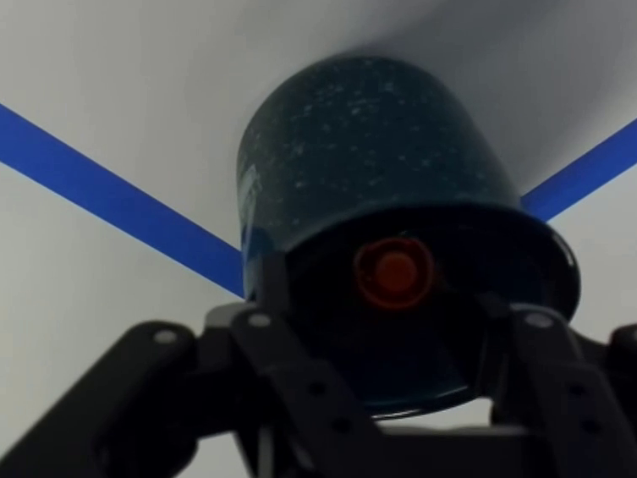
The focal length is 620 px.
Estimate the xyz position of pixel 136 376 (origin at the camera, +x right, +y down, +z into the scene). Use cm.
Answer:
(-3.1, 2.4, 10.4)

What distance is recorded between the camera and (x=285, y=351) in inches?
4.47

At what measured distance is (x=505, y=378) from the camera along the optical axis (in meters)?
0.128

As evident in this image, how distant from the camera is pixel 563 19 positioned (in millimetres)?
241

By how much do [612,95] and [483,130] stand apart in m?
0.053

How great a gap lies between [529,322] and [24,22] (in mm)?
185

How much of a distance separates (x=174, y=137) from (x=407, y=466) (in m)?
0.193

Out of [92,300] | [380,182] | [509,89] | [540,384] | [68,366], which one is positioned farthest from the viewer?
[68,366]

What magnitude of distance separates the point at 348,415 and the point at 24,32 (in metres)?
0.184

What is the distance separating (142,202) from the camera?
26.6 cm

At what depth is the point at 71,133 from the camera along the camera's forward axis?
0.776ft

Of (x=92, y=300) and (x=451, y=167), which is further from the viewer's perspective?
(x=92, y=300)

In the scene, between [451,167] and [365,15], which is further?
[365,15]

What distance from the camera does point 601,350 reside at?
0.437ft

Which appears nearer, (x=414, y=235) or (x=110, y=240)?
(x=414, y=235)

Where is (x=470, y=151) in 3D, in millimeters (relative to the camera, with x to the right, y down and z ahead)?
(48, -28, 205)

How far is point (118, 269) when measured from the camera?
0.292 m

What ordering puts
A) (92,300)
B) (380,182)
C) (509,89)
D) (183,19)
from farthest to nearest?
(92,300), (509,89), (183,19), (380,182)

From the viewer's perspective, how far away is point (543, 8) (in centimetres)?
23.7

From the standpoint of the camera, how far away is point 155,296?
309 mm

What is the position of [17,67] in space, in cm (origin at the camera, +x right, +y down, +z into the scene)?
(-11.0, -6.3, 21.4)

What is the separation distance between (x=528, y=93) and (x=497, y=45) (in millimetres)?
29
